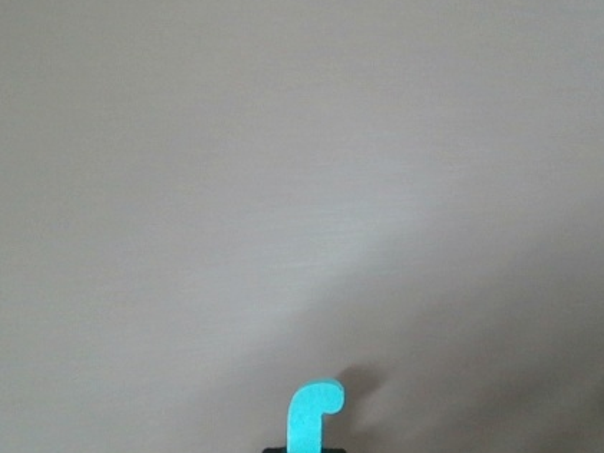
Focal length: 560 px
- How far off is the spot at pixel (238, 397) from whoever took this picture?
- 187 mm.
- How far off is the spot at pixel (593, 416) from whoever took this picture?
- 170 mm.
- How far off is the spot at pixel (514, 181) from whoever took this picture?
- 183 mm.
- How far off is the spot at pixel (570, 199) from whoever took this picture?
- 180 mm.
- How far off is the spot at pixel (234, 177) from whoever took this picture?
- 197 mm.
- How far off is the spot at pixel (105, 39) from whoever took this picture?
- 211 mm.
